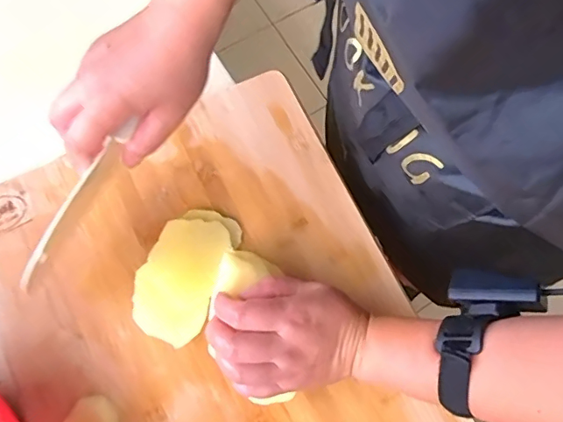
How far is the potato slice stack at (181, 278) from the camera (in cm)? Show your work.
Edges: (209, 210), (153, 337)
Real size: about 12.4 cm
Size in the image = sqrt((209 - 153)^2 + (337 - 210)^2) = 139 px
Focal length: about 510 px
Distance from the camera = focal length * real size / size in the image = 510 * 12.4 / 139 = 45.5 cm
